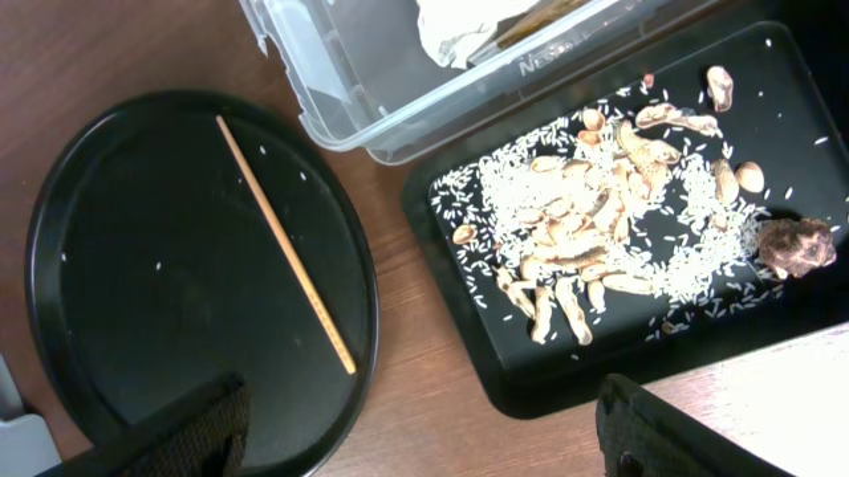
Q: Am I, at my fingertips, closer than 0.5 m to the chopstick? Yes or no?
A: yes
